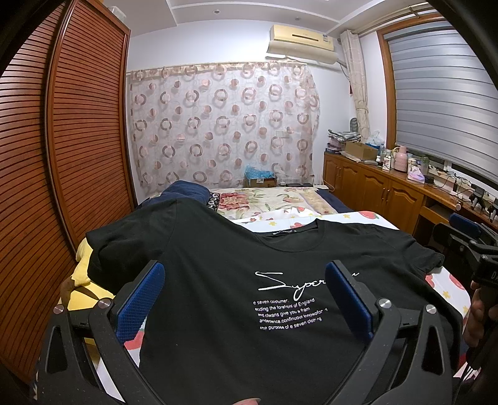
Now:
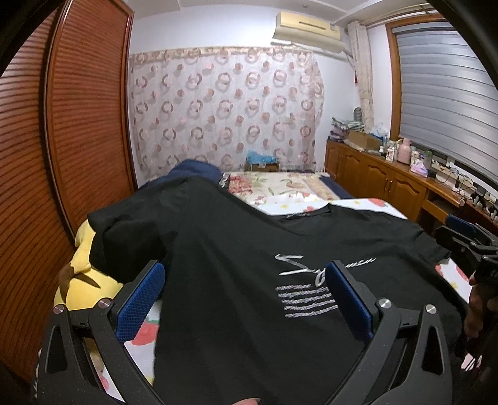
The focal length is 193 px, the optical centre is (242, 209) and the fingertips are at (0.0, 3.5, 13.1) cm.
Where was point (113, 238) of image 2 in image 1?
[107, 255]
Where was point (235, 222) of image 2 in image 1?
[217, 241]
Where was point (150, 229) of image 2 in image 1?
[140, 248]
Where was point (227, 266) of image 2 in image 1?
[206, 282]
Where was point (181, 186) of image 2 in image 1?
[169, 208]
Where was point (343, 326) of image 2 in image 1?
[320, 336]
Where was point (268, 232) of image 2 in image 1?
[252, 249]
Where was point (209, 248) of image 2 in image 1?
[191, 265]
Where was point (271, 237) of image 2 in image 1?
[254, 254]
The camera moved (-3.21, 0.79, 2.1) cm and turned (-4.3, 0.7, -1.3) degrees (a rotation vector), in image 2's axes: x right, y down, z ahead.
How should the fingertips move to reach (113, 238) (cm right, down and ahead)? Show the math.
In image 1: (107, 255)
Lens distortion: too large to triangulate
Depth ≈ 19.9 cm
Right of the camera ≈ -16.2 cm
Down from the camera ≈ 3.5 cm
Offset = (right, down, depth) - fingertips = (-16.2, 3.5, 19.9) - (0.0, 3.5, 13.1) = (-16.2, 0.0, 6.8) cm
Would closing now pinch that exact spot? no
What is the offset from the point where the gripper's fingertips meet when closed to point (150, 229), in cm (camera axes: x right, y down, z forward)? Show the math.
In image 1: (140, 248)
Lens distortion: too large to triangulate
Depth ≈ 21.0 cm
Right of the camera ≈ -10.9 cm
Down from the camera ≈ 2.3 cm
Offset = (right, down, depth) - fingertips = (-10.9, 2.3, 21.0) - (0.0, 3.5, 13.1) = (-10.9, -1.2, 7.9) cm
Would closing now pinch that exact spot? no
